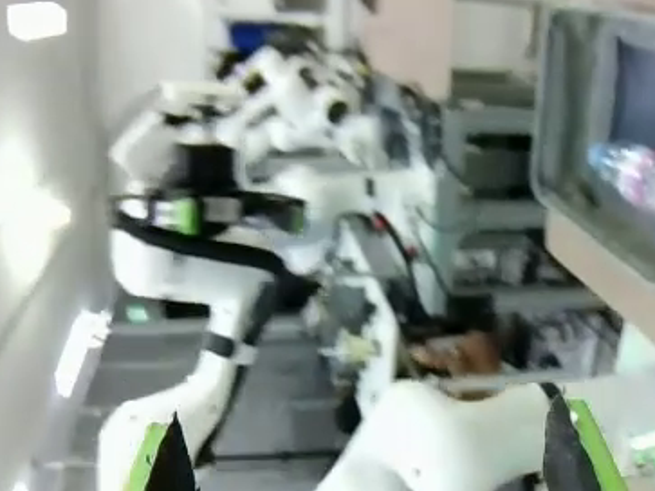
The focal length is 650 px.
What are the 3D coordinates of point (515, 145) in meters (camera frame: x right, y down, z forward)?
(0.721, -0.387, 2.461)

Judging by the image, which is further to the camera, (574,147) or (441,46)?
(441,46)

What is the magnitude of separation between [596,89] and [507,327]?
8.166 feet

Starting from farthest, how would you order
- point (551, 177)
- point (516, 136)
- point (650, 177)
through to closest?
1. point (516, 136)
2. point (551, 177)
3. point (650, 177)

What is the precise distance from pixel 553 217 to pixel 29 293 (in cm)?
351.8

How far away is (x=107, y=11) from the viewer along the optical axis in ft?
16.937

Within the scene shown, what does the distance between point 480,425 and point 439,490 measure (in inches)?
3.63

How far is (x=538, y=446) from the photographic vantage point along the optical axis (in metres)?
0.739

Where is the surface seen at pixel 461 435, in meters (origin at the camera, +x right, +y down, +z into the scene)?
(0.148, 0.211, 0.705)

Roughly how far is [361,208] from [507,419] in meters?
1.153

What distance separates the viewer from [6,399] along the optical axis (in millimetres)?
3201

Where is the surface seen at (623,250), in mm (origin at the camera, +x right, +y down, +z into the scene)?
(284, 3, 592)

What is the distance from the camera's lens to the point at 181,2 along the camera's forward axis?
5235 millimetres

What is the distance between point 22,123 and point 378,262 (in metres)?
2.558

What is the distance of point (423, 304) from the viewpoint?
201.6cm

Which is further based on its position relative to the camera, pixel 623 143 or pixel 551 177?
pixel 551 177

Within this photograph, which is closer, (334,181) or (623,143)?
(623,143)

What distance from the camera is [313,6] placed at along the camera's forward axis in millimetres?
5446

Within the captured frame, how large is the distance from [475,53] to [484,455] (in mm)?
2966

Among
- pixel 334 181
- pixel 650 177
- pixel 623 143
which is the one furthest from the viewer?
pixel 334 181

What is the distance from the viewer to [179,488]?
12.7cm

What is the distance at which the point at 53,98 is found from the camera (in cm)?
422.3

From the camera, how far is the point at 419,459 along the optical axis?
696mm
